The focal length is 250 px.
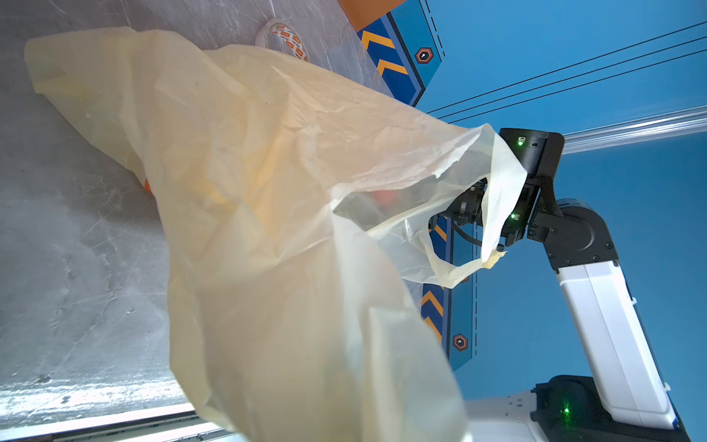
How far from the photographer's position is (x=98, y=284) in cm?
22.8

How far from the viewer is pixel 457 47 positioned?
0.61 m

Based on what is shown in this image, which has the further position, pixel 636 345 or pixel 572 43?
pixel 572 43

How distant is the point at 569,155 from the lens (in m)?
0.78

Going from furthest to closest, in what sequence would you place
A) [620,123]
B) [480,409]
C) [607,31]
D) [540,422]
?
[620,123] → [607,31] → [480,409] → [540,422]

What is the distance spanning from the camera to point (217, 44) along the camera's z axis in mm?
326

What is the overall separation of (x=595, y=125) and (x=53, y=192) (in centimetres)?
113.4

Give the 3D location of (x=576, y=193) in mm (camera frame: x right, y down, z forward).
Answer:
(695, -66, 741)

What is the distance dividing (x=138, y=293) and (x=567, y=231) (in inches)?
18.17

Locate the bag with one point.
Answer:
[268, 192]

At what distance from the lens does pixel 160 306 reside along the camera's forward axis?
26.4 cm

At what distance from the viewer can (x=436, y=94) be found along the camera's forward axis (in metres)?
0.74

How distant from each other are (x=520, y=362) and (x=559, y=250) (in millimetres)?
579

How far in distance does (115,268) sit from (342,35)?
22.35 inches

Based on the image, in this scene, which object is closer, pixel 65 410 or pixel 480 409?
pixel 65 410

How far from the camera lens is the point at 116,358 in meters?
0.23

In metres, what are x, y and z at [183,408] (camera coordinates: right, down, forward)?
(-0.181, 0.202, 0.278)

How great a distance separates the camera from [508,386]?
0.68 metres
